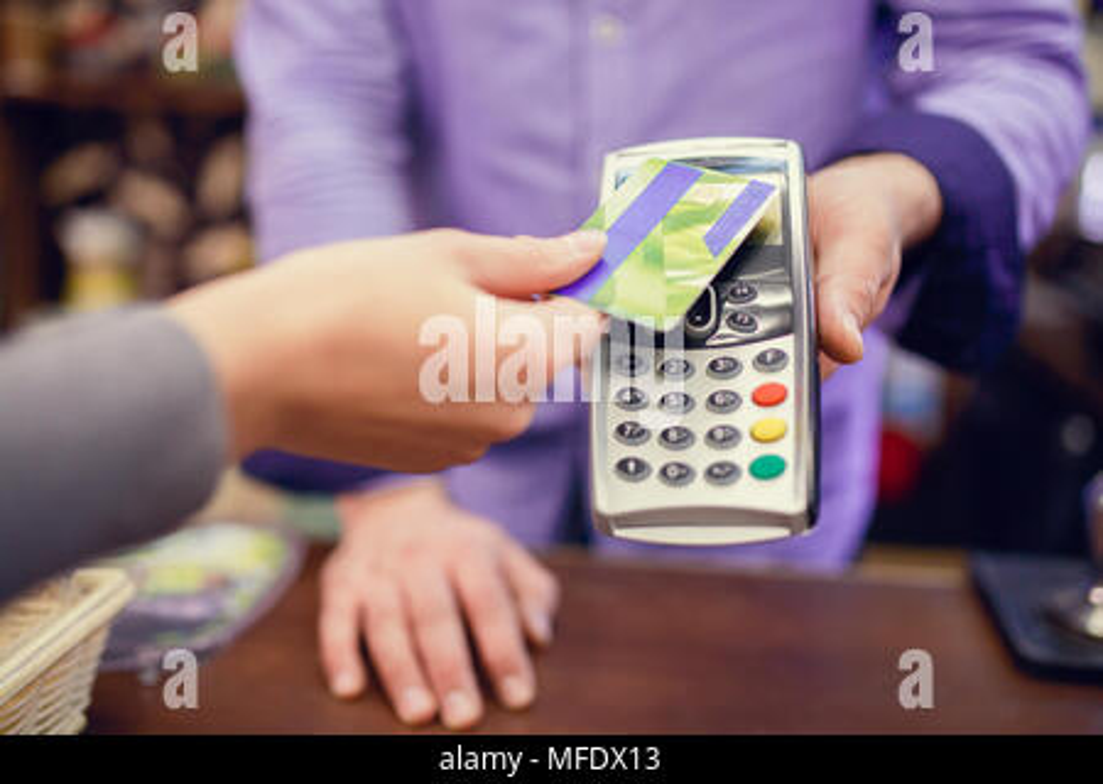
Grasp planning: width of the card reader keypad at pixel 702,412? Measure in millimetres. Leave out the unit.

70

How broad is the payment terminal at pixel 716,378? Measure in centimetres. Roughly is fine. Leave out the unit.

8

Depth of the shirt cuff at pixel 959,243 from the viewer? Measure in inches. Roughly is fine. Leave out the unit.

23

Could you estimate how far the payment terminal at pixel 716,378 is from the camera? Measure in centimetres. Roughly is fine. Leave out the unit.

51

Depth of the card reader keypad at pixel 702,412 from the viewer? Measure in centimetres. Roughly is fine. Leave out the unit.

51

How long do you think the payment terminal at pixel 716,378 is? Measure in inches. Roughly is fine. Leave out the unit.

6

